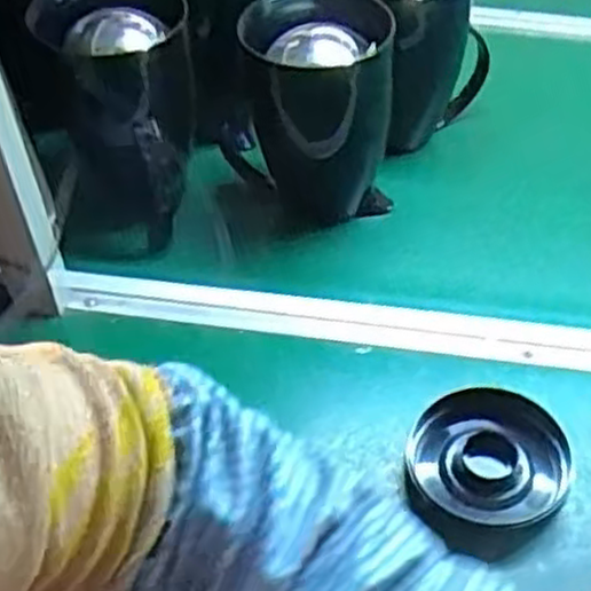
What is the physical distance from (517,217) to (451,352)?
0.629ft

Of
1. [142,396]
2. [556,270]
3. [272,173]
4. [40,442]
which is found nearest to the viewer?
[40,442]

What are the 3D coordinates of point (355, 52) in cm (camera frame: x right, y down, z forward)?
(5.3, -20.7, 75.5)

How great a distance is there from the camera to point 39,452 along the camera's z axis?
11.79 inches

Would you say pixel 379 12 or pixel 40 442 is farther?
pixel 379 12

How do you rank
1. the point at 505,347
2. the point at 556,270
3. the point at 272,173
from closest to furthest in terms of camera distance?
the point at 505,347, the point at 556,270, the point at 272,173

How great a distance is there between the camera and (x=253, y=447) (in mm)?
369

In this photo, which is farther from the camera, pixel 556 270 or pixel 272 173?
pixel 272 173

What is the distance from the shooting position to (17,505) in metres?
0.293

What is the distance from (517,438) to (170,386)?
14.62 inches

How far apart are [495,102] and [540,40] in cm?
17.7

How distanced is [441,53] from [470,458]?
44.3 cm

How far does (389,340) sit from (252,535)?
16.17 inches

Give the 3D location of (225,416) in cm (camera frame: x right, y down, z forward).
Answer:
(-3.0, 5.2, 37.6)

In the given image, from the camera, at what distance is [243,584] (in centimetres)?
34.0

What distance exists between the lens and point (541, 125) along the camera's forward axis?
95.1cm

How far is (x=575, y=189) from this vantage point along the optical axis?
2.914ft

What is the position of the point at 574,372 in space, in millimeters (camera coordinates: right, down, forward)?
(234, 65, 707)

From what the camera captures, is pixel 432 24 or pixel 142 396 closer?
pixel 142 396

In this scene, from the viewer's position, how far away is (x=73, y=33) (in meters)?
0.776

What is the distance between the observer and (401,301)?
0.778m

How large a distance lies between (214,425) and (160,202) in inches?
19.91

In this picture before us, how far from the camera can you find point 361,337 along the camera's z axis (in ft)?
2.444
